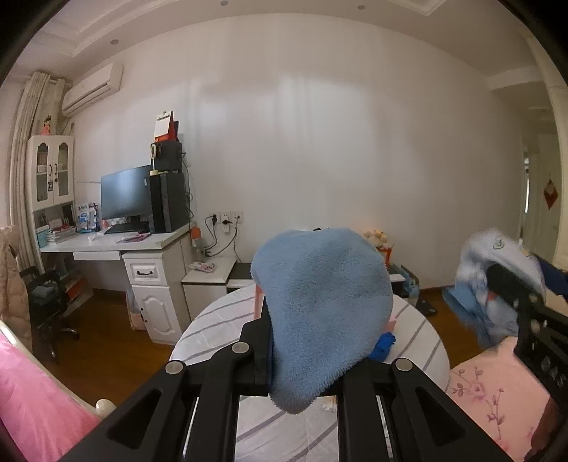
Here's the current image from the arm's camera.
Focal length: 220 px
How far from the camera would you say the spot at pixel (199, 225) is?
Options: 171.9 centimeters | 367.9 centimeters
171.9 centimeters
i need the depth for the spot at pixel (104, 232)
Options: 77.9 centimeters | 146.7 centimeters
146.7 centimeters
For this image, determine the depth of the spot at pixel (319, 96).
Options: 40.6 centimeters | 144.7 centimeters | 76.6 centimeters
144.7 centimeters
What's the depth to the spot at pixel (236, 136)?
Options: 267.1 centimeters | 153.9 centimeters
153.9 centimeters
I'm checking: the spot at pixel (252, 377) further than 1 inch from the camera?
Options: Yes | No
Yes
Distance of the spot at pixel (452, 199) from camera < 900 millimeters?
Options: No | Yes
No
